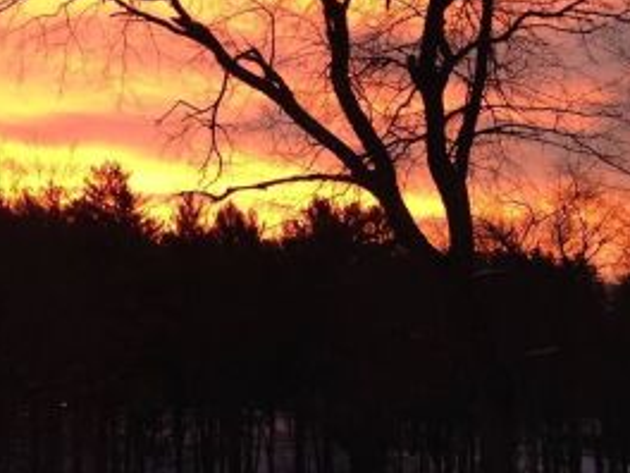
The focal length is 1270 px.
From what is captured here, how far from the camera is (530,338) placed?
133 ft

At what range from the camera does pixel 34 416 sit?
86.7 feet

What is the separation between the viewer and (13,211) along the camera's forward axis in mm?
39089

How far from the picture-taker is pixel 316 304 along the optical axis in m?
58.1

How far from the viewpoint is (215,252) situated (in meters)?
57.1

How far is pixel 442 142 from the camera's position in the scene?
10.3 m

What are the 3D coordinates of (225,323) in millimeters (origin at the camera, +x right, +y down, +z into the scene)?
(-3967, 3853, 55924)

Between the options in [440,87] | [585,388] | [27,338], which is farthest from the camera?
[585,388]

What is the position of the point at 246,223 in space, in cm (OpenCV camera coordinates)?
(-309, -59, 5724)

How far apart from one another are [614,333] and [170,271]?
67.9ft

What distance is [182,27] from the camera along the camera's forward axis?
34.7 ft

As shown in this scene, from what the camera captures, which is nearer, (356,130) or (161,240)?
(356,130)

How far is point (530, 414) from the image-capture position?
141 ft

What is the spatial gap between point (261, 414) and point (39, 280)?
35.2 m

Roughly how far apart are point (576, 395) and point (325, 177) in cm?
3565

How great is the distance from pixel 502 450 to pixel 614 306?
38.7 m

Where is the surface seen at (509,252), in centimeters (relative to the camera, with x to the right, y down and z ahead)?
(186, 15, 1247)

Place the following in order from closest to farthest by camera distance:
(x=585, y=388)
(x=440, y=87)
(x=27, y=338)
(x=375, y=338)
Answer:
(x=440, y=87) < (x=27, y=338) < (x=585, y=388) < (x=375, y=338)

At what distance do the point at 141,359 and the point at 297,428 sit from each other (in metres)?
9.92

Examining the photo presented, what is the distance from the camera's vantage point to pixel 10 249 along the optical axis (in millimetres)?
29593

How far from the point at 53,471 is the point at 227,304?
1104 inches

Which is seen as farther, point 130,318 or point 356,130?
point 130,318

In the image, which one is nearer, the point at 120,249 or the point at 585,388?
the point at 585,388
